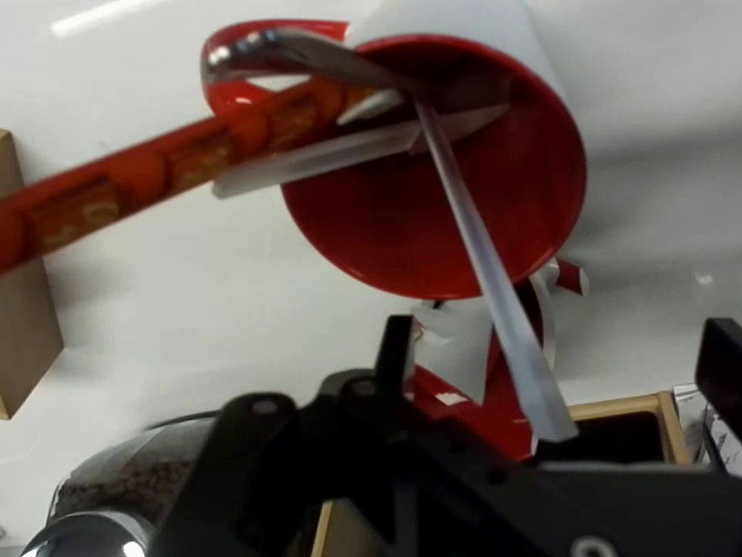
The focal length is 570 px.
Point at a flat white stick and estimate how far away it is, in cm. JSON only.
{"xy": [313, 162], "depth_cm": 15.3}
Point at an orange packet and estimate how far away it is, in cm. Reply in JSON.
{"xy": [127, 181], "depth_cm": 10.7}
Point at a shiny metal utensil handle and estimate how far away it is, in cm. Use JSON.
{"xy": [297, 52], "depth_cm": 11.2}
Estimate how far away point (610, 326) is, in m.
0.35
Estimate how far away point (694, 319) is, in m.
0.35
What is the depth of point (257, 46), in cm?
10.3
